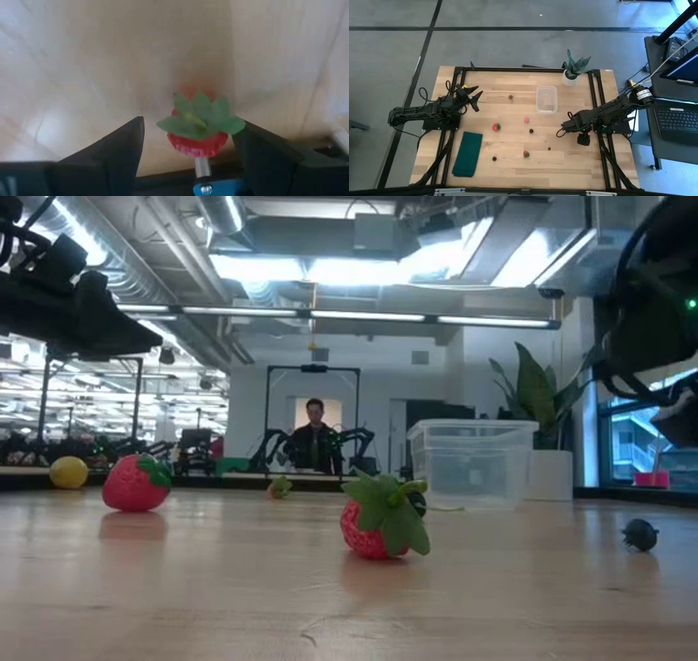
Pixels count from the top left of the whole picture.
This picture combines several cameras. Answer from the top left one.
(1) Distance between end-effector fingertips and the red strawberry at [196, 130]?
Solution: 0.017m
